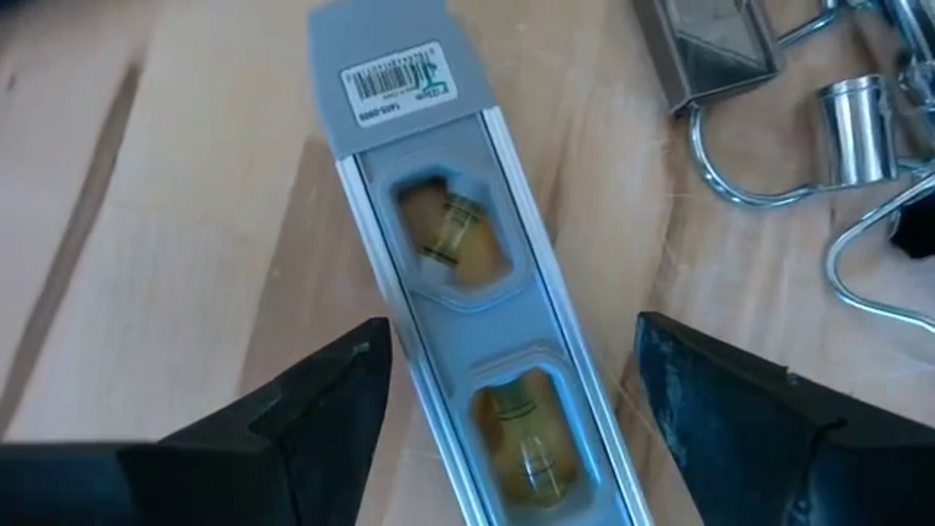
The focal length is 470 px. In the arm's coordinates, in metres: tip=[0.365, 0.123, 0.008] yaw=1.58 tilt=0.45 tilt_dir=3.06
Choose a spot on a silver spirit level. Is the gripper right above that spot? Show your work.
Silver spirit level: at (541, 472)
Spot straight below the gripper: (511, 343)
Offset right in the picture ≈ 0.005 m
Offset up in the picture ≈ -0.026 m
Picture right, in the arm's axes = (cos(yaw), sin(yaw)) = (cos(1.58), sin(1.58)) = (-0.009, 1.000)
Picture up, in the arm's axes = (-sin(yaw), cos(yaw)) = (-1.000, -0.009)
Move = offset right × picture right + offset up × picture up = 0.005 × (-0.009, 1.000) + (-0.026) × (-1.000, -0.009) = (0.026, 0.005) m
Goal = tip + move = (0.365, 0.123) + (0.026, 0.005) = (0.391, 0.128) m
Distance to move = √(0.026² + 0.005²) = 0.026 m
Lined up (within 0.02 m)? 0.026 ≥ 0.02, so no
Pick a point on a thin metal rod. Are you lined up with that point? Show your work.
Thin metal rod: at (878, 214)
Spot straight below the gripper: (511, 343)
Offset right in the picture ≈ 0.097 m
Offset up in the picture ≈ 0.033 m
Picture right, in the arm's axes = (cos(yaw), sin(yaw)) = (cos(1.58), sin(1.58)) = (-0.009, 1.000)
Picture up, in the arm's axes = (-sin(yaw), cos(yaw)) = (-1.000, -0.009)
Move = offset right × picture right + offset up × picture up = 0.097 × (-0.009, 1.000) + 0.033 × (-1.000, -0.009) = (-0.034, 0.097) m
Goal = tip + move = (0.365, 0.123) + (-0.034, 0.097) = (0.331, 0.220) m
Distance to move = √((-0.034)² + 0.097²) = 0.103 m
Lined up (within 0.02 m)? 0.103 ≥ 0.02, so no
